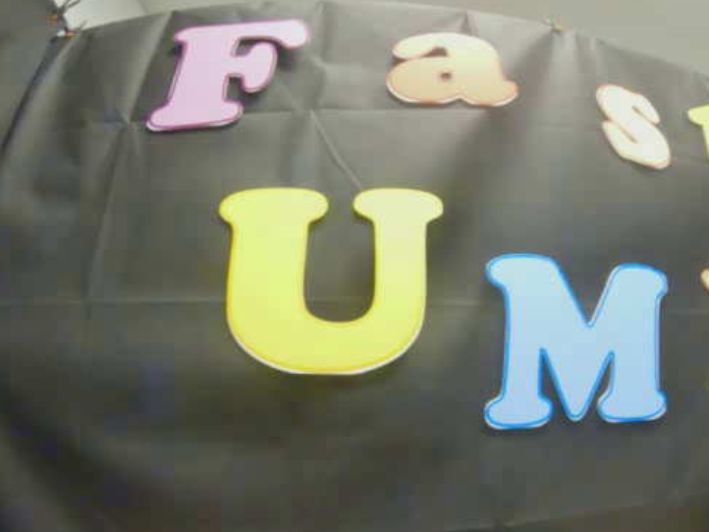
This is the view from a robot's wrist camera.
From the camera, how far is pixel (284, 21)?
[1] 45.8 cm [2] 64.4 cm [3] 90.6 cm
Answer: 3
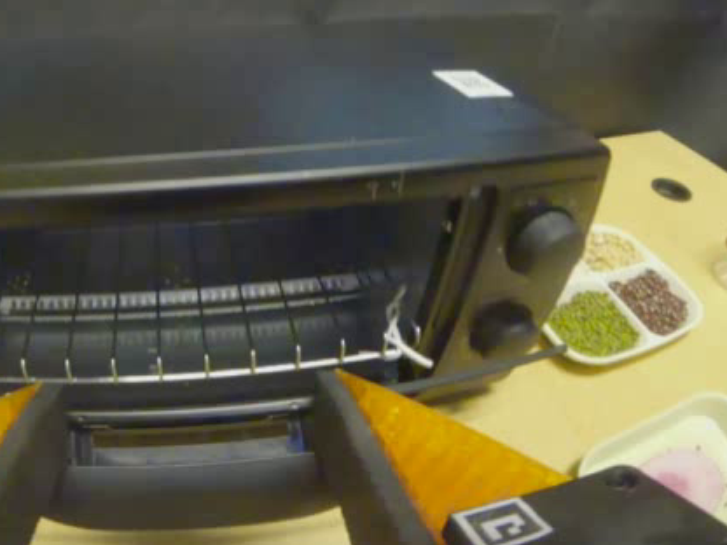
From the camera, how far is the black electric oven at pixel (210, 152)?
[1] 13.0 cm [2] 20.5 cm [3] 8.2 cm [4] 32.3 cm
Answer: 2
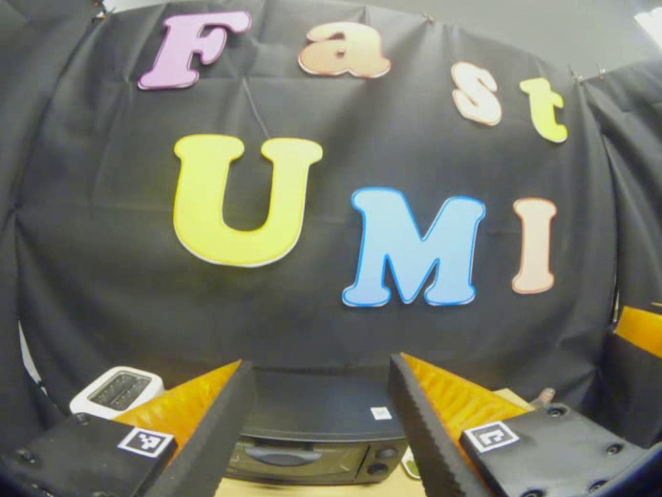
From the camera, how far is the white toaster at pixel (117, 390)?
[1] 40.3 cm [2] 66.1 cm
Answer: 1
